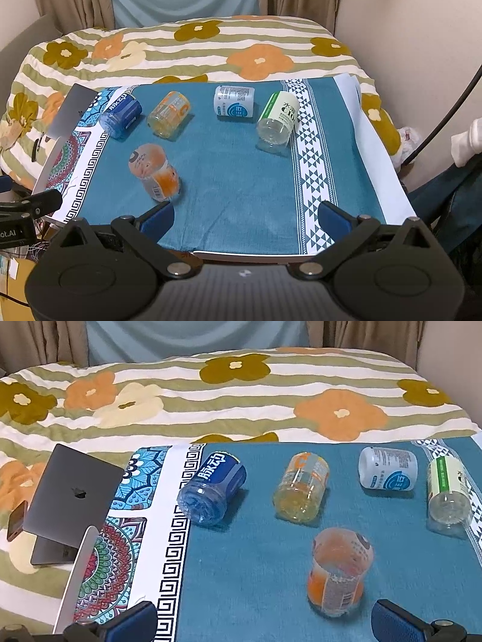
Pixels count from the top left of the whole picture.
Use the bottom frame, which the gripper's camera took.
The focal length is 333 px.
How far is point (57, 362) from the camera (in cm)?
124.3
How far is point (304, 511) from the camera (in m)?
0.41
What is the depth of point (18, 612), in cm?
60.7
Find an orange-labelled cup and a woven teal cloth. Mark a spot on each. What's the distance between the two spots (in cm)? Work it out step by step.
Orange-labelled cup: at (340, 571), depth ~ 28.8 cm
Woven teal cloth: at (253, 619), depth ~ 34.7 cm
Gap in the image plane ~ 10.0 cm
Depth gap = 34.7 - 28.8 = 5.9 cm
Straight-line distance = sqrt(gap in the image plane**2 + depth gap**2) = sqrt(10.0**2 + 5.9**2) = 11.6 cm
